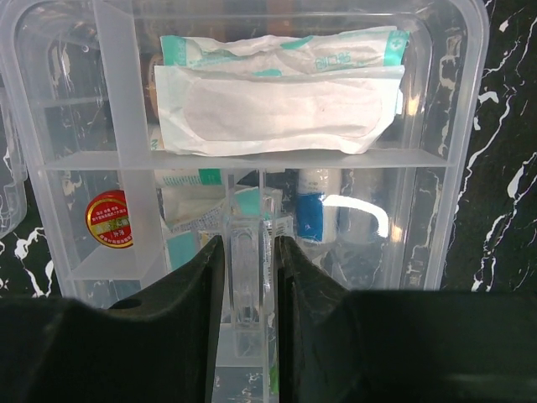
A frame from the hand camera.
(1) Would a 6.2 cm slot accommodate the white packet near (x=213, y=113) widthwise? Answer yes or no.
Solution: yes
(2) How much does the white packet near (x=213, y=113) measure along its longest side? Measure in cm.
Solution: 8.4 cm
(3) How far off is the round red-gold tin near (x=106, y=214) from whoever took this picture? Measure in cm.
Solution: 13.5 cm
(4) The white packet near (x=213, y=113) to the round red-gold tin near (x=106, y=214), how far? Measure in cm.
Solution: 6.2 cm
